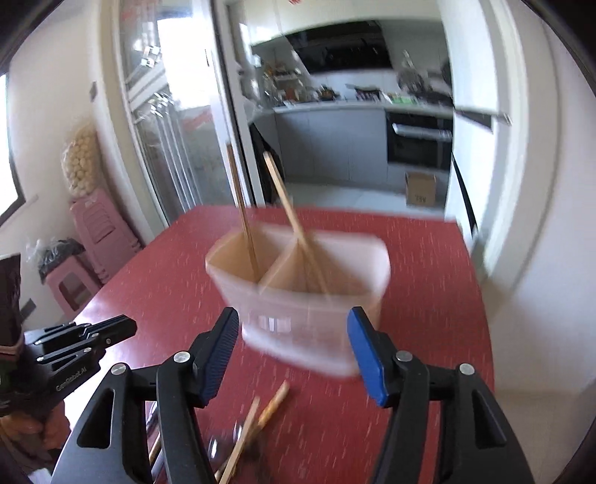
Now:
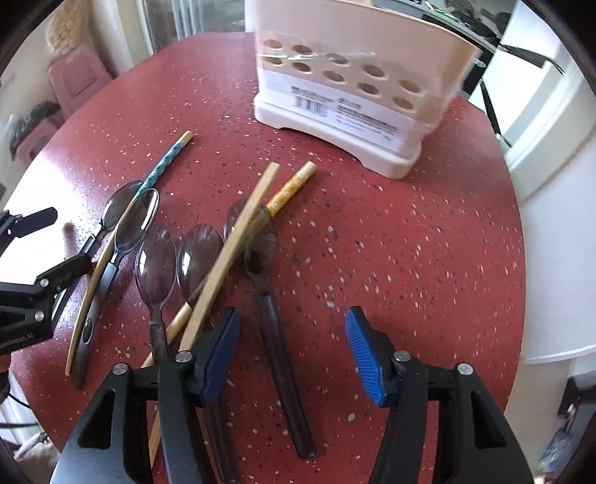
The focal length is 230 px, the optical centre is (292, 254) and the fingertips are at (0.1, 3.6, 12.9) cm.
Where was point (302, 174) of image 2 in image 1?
[278, 398]
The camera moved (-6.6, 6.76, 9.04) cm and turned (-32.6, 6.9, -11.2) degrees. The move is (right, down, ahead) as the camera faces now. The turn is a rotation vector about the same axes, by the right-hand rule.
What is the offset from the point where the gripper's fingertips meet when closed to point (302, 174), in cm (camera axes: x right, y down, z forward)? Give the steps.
In image 1: (278, 398)
Lens distortion: too large to triangulate
Depth ≈ 15.9 cm
Right of the camera ≈ 0.7 cm
Down from the camera ≈ -5.8 cm
From the fingertips = (right, down, depth) - fingertips = (0.7, -5.8, 15.9) - (0.1, 3.6, 12.9) = (0.6, -9.4, 3.0) cm
Would the fingertips close on that exact spot? no
